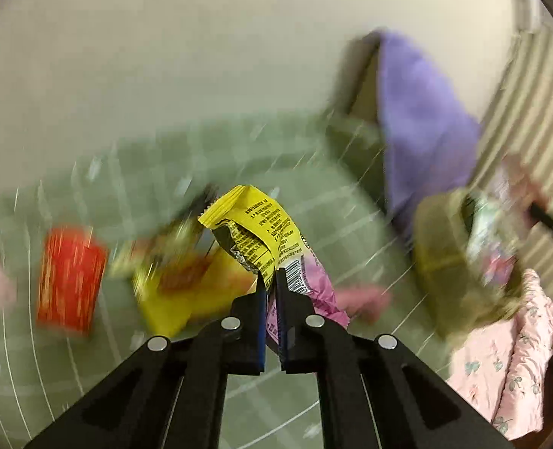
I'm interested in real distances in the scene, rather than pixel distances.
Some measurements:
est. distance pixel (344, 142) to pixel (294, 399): 34.0 cm
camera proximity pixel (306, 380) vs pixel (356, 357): pixel (356, 357)
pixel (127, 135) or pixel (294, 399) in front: pixel (294, 399)
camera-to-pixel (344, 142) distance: 33.1 cm
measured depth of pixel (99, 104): 15.8 cm
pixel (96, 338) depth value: 14.4 cm
